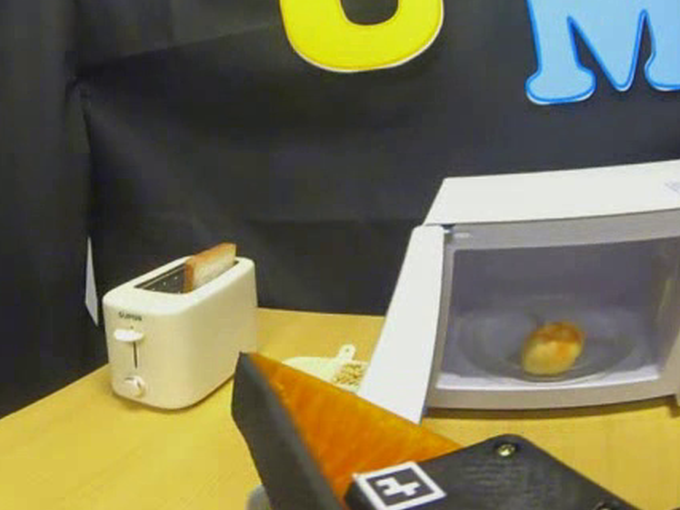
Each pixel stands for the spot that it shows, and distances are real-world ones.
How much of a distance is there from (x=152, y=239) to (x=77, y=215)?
0.160m

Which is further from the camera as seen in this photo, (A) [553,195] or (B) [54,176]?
(B) [54,176]

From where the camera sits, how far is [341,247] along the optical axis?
2.931 feet

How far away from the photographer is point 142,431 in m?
0.547

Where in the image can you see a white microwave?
(664,198)

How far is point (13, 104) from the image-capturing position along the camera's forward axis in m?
0.743

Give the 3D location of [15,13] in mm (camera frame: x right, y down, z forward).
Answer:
(-564, -508, 714)

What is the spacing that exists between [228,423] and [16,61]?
2.571 feet

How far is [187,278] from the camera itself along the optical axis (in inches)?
23.44

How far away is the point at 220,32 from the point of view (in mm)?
835

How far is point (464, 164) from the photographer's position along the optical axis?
2.645ft

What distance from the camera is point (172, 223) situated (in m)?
0.963

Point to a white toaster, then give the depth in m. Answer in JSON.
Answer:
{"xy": [179, 330], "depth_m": 0.538}

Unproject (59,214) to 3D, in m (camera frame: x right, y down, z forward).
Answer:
(-0.524, -0.080, 0.877)

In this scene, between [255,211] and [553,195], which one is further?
[255,211]

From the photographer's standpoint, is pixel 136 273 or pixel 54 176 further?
pixel 136 273

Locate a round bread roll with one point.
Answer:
(550,346)

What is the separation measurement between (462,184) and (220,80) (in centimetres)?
48.4

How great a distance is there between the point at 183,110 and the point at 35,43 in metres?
0.327

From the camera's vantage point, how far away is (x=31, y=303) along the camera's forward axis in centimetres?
83.2
